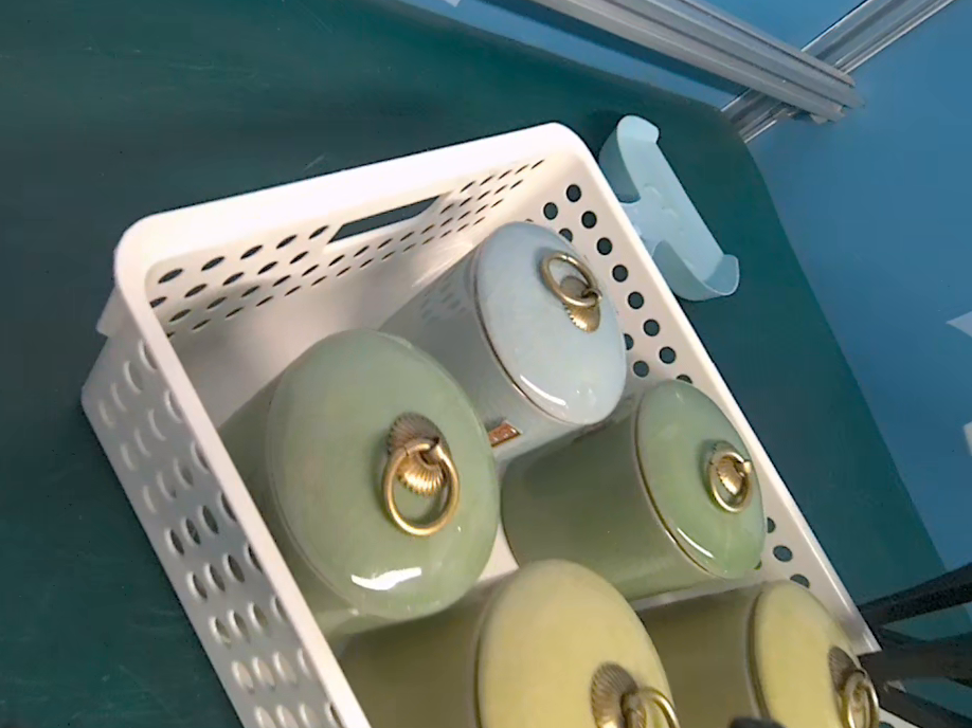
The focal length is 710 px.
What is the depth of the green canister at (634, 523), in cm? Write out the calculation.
Real span ≈ 6.8 cm
Edges: (613, 417), (649, 596)
Span in pixels = √((649 - 613)² + (596 - 417)²) = 183 px
Depth = focal length · real span / span in pixels = 710 · 6.8 / 183 = 26.4 cm
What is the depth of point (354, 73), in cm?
39.7
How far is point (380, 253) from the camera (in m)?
0.322
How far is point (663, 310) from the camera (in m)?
0.351
